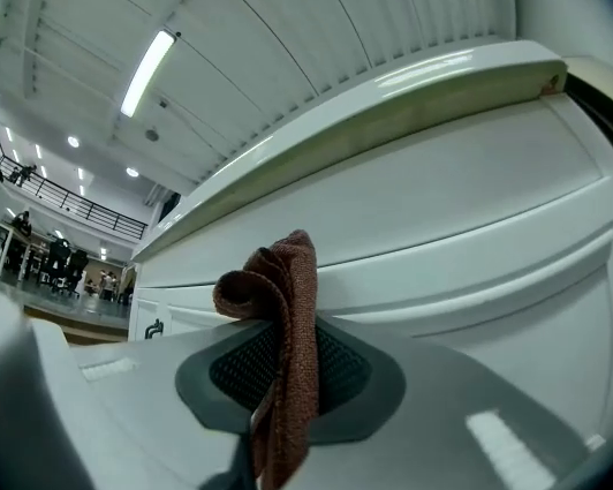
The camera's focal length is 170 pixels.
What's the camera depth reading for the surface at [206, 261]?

0.227 metres

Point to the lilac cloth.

lilac cloth not visible

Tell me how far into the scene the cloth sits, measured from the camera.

0.093 metres

